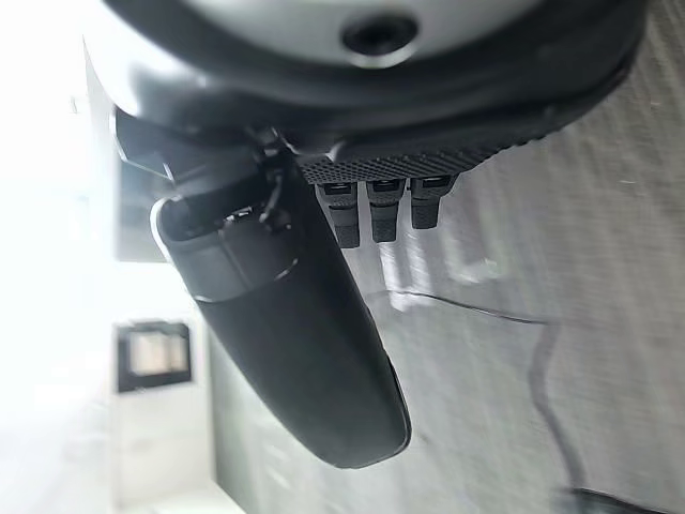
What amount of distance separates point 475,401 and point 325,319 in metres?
0.909

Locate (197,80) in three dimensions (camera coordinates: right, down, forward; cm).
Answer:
(-2.0, -2.6, 4.5)

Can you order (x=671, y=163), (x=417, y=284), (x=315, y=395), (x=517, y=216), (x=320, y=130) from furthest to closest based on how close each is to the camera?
(x=417, y=284), (x=517, y=216), (x=671, y=163), (x=315, y=395), (x=320, y=130)

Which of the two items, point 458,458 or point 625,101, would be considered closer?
point 625,101

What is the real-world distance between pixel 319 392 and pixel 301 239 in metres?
0.036

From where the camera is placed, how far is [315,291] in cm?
6.5

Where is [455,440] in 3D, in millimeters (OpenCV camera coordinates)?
(314, 477, 886)

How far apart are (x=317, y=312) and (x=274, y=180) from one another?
0.089 feet

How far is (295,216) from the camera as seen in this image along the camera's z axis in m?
0.061

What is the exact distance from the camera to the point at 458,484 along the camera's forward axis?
874 mm

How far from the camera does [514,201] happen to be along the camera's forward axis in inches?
29.71

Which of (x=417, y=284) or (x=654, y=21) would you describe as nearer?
(x=654, y=21)

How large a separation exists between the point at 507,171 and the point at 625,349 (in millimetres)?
437

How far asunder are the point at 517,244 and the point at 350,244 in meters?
0.715

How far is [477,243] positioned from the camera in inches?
32.76

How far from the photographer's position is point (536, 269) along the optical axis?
2.323 feet

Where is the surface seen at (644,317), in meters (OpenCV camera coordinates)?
(0.534, 0.089, 0.563)

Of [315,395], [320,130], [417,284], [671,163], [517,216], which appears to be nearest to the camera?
[320,130]

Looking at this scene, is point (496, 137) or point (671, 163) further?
point (671, 163)

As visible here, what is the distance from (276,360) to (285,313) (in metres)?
0.011

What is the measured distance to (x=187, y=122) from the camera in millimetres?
51

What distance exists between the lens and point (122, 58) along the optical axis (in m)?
0.046

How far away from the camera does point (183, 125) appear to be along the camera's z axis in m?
0.051
